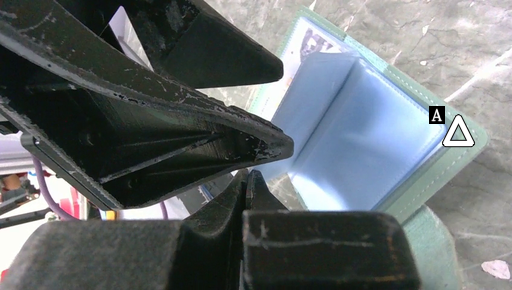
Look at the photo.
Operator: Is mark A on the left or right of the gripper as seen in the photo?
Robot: Going by the photo, right.
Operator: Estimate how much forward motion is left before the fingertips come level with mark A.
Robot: Roughly 0.007 metres.
